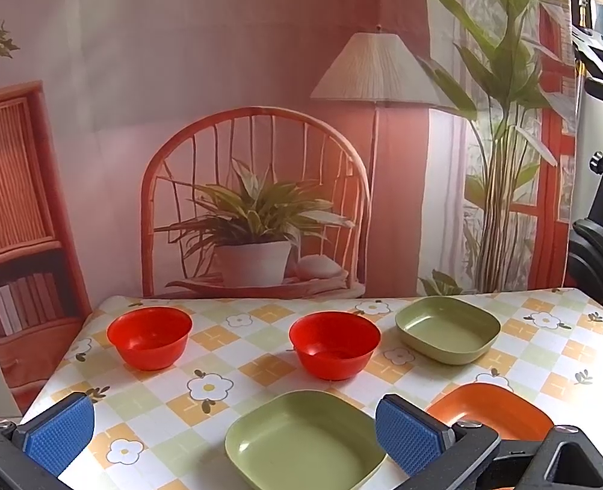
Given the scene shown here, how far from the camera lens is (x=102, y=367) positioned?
0.565m

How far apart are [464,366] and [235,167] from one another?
0.481 m

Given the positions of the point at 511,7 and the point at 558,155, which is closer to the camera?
the point at 511,7

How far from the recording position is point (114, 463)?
1.318 feet

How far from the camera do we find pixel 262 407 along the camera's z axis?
0.460m

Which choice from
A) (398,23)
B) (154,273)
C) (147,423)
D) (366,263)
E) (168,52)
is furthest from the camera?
(366,263)

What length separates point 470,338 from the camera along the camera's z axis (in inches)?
25.33

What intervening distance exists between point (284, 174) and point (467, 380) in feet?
1.479

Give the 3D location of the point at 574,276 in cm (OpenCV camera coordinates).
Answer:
(71.2, 6.0, 100.9)

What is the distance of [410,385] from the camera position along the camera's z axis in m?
0.544

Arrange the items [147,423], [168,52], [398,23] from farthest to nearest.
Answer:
[398,23]
[168,52]
[147,423]

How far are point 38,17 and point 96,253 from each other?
435 millimetres

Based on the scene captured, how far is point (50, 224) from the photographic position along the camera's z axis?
70.3 cm

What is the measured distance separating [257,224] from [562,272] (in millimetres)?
721

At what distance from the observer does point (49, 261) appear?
728 millimetres

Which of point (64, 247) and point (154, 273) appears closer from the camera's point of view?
point (64, 247)

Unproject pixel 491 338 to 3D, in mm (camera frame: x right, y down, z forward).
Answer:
(287, 130, 617)

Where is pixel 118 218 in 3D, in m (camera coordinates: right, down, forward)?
(-0.314, -0.050, 0.736)

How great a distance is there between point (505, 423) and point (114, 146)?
691mm

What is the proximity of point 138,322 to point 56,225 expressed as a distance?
264mm

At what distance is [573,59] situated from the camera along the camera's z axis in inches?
31.63

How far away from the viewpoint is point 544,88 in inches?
32.14

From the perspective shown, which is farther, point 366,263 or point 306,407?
point 366,263
